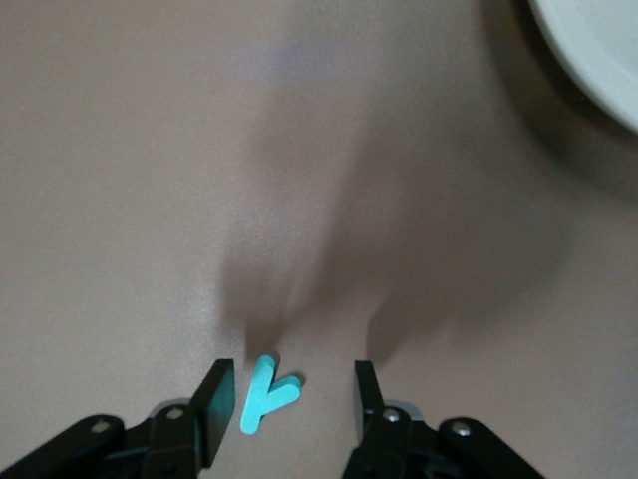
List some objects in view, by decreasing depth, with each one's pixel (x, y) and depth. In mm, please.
turquoise plastic letter: [264, 396], 172 mm
white plate: [596, 41], 143 mm

